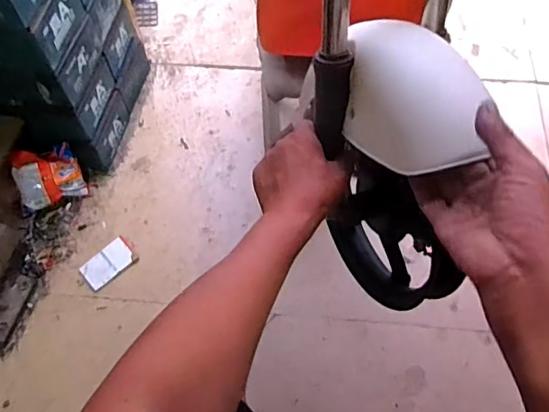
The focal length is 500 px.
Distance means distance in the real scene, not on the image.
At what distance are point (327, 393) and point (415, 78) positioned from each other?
59.8 cm

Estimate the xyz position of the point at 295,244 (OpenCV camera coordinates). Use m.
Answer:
(0.019, 0.036, 0.469)

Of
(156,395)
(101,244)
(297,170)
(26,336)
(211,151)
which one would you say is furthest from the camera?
(211,151)

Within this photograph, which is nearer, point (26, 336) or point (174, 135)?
point (26, 336)

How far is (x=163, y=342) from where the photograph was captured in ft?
1.184

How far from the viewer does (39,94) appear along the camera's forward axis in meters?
0.874

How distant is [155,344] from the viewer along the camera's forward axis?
14.11 inches

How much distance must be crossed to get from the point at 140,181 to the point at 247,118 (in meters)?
0.285

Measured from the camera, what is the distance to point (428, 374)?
88.9 centimetres

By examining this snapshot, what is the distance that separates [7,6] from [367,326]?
77.8cm

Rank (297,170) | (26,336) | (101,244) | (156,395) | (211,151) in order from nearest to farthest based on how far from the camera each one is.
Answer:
(156,395)
(297,170)
(26,336)
(101,244)
(211,151)

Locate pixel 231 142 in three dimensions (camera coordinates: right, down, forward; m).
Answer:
(-0.096, -0.143, 1.107)

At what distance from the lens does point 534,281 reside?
342 mm

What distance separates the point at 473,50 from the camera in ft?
4.001

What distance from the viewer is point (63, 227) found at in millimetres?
997

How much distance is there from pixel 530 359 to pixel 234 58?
40.01 inches

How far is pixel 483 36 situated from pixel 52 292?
114.3cm

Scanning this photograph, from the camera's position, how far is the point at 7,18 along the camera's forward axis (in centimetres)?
70.3

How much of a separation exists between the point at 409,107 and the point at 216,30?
89.5 centimetres

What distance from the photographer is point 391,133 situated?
1.563ft

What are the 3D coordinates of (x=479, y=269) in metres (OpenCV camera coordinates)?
(0.148, 0.046, 0.365)

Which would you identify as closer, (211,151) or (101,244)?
(101,244)
